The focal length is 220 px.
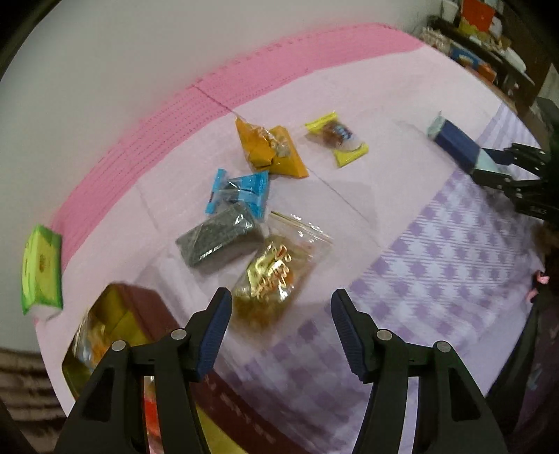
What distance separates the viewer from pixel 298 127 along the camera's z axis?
0.225m

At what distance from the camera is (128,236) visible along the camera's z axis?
0.208 metres

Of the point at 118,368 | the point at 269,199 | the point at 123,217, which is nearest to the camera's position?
the point at 118,368

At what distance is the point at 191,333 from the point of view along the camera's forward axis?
0.076m

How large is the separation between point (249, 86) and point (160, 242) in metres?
0.258

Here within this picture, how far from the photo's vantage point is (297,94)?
9.82 inches

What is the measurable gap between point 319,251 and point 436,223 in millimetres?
122

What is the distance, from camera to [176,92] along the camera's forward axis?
29.5cm

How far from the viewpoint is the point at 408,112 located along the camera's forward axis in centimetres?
22.2

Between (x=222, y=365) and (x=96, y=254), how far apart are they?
220 mm

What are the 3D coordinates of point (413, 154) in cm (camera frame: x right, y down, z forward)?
(15.0, -9.1, 19.7)

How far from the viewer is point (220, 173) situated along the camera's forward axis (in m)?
0.203

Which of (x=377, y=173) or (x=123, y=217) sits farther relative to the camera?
(x=123, y=217)

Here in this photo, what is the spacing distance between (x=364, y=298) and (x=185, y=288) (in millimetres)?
153

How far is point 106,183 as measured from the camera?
0.249 m

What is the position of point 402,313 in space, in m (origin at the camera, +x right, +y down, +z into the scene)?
(0.100, 0.063, 0.148)
